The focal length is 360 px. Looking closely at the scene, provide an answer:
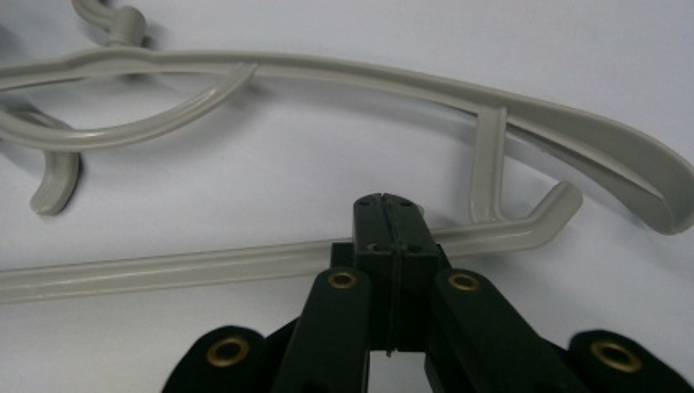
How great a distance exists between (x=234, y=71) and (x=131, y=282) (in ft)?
0.316

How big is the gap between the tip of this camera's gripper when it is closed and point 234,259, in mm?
55

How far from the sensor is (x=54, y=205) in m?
0.142

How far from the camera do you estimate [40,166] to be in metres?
0.153

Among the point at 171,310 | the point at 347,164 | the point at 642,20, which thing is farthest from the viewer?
the point at 642,20

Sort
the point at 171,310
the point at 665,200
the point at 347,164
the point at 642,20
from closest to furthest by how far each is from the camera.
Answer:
1. the point at 665,200
2. the point at 171,310
3. the point at 347,164
4. the point at 642,20

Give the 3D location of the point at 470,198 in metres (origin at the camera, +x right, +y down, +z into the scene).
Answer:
(0.048, 0.001, 0.139)

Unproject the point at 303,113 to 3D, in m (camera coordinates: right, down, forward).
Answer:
(-0.019, -0.037, 0.159)

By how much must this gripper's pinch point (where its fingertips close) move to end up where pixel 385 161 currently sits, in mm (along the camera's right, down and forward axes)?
(7, -21, 37)

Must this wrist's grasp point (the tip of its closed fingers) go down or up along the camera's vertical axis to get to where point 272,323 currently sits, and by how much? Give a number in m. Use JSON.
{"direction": "down", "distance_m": 0.038}

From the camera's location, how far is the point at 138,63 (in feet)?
0.533

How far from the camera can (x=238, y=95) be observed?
0.539ft

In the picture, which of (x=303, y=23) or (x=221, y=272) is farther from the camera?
(x=303, y=23)

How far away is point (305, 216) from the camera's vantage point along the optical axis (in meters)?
0.140

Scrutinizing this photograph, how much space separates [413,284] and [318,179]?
0.079 meters

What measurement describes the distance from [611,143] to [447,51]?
0.085 metres

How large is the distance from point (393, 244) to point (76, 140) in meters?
0.137

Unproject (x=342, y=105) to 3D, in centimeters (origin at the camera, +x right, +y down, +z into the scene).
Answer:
(-0.2, -4.1, 16.0)

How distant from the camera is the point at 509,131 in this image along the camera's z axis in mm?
151

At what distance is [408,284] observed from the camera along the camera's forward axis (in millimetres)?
76

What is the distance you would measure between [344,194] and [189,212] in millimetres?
63

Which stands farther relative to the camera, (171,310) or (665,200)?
(171,310)

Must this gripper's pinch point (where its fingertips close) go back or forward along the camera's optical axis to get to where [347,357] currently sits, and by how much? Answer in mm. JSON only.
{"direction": "back", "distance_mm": 61}

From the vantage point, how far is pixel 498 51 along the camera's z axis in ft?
0.558

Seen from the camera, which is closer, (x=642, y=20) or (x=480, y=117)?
(x=480, y=117)

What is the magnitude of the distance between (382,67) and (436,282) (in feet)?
0.368

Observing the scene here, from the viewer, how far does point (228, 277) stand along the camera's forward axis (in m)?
0.129
